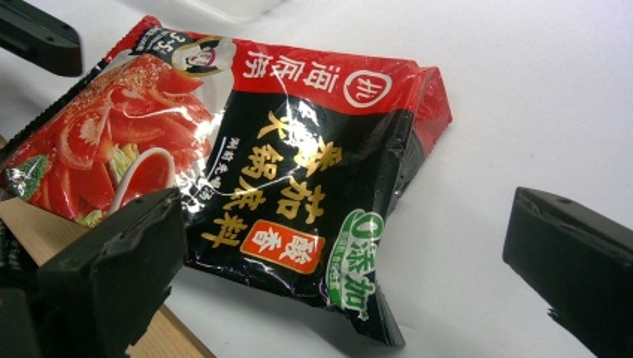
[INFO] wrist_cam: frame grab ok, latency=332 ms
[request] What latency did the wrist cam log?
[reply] The wrist cam logged a latency of 332 ms.
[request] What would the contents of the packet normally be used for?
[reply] making hot pot soup
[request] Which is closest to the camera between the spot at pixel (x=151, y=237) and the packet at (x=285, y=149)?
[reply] spot at pixel (x=151, y=237)
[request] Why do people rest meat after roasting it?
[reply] Resting lets the juices settle back into the meat so fewer run out when it's cut.
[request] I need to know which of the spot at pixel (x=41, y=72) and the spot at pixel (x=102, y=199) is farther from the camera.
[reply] spot at pixel (x=41, y=72)
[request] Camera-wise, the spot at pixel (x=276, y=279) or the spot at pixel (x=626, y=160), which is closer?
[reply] spot at pixel (x=276, y=279)
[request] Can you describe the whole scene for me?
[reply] A glossy red and black packet with gold Chinese characters and a picture of cut tomatoes lies on a white surface. Black gripper parts come in from the left and right edges. A strip of light brown, wood-like material shows at the lower left, and part of a whitish object is at the top.
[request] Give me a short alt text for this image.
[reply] A shiny food packet with Chinese writing lies on a white surface between black gripper jaws.
